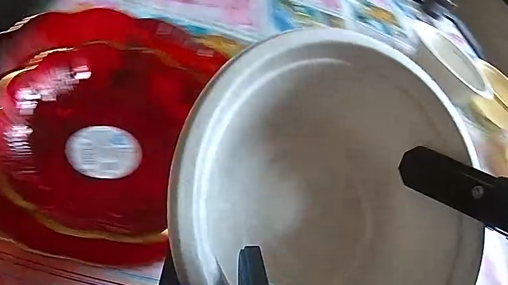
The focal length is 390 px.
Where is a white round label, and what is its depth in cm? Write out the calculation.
Location: (106, 153)
Edges: (65, 152), (141, 152)
Span in the image = 141 - 65 = 76 px
Real span ≈ 5.0 cm
Distance from the camera = focal length · real span / span in the image = 390 · 5.0 / 76 = 25.7 cm
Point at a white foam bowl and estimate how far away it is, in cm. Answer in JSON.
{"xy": [293, 145], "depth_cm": 15.2}
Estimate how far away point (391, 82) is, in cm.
14.3
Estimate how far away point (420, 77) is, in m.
0.138
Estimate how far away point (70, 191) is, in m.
0.219
